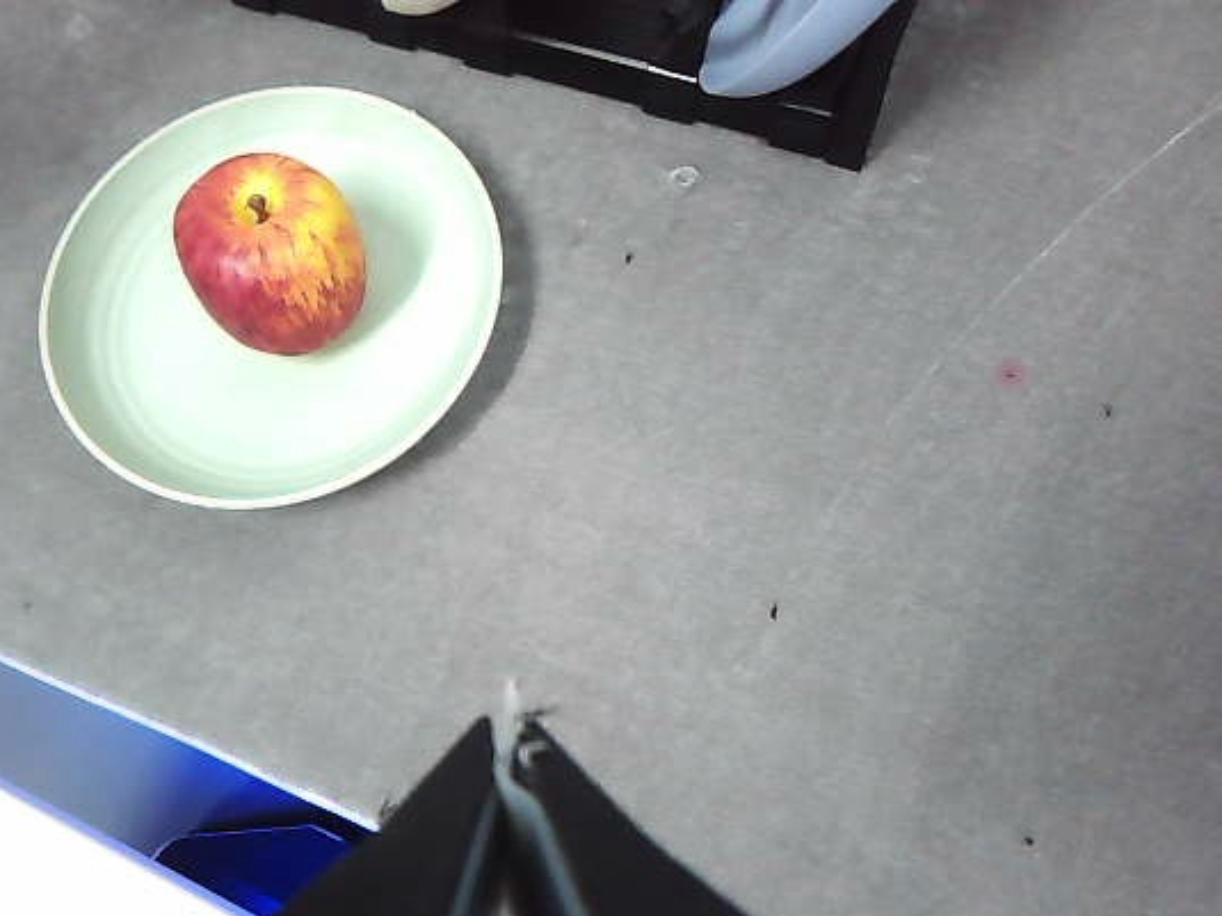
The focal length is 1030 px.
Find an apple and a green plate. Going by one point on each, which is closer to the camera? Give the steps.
Apple: pixel (270, 245), depth ≈ 38.4 cm
Green plate: pixel (204, 421), depth ≈ 43.9 cm
Comparison: 38.4 < 43.9
Closer to the camera: apple
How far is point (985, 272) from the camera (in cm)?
41.8
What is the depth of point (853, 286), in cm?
42.4
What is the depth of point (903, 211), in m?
0.432
